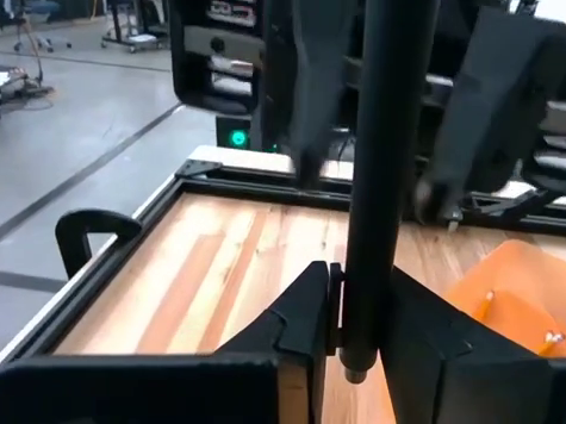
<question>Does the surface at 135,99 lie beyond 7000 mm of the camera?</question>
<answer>No</answer>
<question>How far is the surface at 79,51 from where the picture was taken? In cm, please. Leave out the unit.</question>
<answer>554.9</answer>
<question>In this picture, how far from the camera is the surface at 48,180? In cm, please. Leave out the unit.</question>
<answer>253.9</answer>
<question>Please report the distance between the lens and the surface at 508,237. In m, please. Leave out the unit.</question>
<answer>0.546</answer>
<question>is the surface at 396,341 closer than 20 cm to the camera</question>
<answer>Yes</answer>
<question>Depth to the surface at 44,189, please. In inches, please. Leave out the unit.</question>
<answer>96.0</answer>
